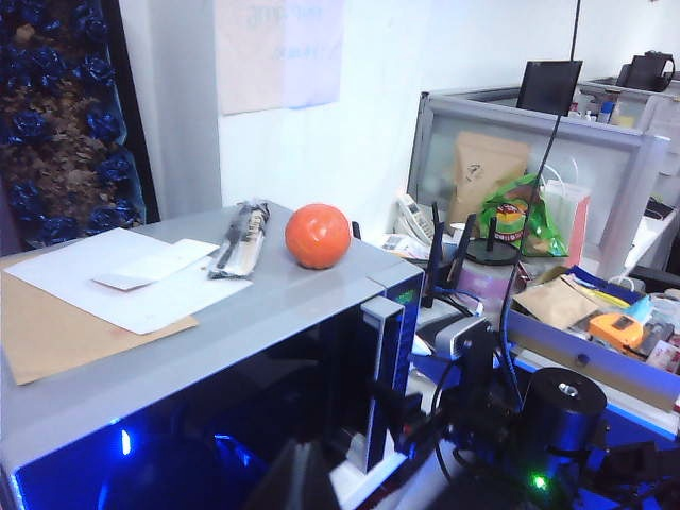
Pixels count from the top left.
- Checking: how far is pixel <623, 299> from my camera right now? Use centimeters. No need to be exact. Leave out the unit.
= 97
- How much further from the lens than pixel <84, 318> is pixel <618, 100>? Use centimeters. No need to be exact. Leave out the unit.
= 159
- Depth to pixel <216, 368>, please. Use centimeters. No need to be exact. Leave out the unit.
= 39
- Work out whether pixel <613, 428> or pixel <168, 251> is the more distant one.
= pixel <613, 428>
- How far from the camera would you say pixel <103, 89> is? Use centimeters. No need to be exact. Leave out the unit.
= 72
